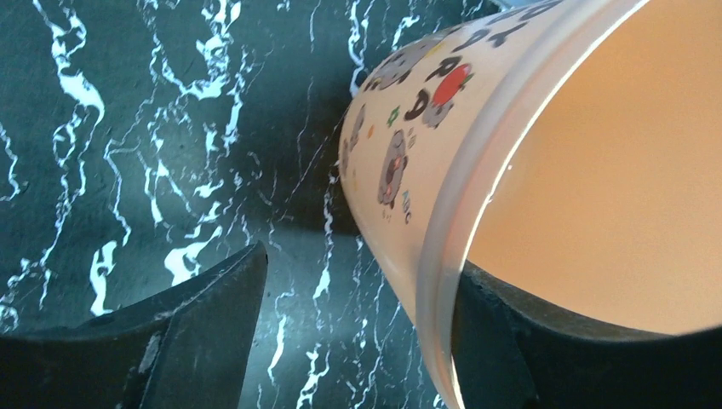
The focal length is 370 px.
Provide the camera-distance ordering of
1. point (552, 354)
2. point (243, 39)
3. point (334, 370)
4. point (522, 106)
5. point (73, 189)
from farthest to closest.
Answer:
point (334, 370), point (243, 39), point (73, 189), point (522, 106), point (552, 354)

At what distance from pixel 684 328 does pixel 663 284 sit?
0.072ft

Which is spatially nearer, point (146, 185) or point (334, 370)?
point (146, 185)

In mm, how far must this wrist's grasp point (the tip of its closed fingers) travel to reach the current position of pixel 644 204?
163

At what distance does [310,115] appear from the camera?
1.094 feet

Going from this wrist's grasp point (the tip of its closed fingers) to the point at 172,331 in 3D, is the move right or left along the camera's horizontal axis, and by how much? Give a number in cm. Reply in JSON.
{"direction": "left", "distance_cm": 3.5}

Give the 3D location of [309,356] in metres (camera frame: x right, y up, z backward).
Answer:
(-0.043, -0.141, -0.350)

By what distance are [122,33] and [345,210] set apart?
22.4 cm

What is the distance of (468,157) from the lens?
0.10 meters

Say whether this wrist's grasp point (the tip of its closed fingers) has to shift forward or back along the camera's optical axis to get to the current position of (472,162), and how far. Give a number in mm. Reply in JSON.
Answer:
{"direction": "back", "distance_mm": 47}

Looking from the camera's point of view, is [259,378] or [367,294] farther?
[367,294]

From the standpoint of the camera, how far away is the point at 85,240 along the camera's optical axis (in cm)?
25.1

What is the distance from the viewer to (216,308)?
9.8 centimetres

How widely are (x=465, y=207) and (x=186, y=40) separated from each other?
26.6 cm

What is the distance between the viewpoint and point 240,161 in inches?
11.96

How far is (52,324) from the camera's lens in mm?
245

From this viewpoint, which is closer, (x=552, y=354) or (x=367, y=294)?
(x=552, y=354)

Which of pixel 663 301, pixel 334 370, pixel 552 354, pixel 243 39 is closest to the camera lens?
pixel 552 354

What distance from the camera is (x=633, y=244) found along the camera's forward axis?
194 mm

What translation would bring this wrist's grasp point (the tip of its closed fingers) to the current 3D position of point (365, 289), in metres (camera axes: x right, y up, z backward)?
(0.014, -0.065, -0.230)

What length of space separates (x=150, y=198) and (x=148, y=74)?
0.297ft

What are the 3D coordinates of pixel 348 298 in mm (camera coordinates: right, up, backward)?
(-6, -91, -369)

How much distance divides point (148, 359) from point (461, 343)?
8.7 cm

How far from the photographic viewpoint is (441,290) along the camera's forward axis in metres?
0.11

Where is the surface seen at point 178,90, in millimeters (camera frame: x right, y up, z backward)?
(-133, 88, -276)

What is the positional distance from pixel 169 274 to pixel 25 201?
0.10 meters

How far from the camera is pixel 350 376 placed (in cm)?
37.6
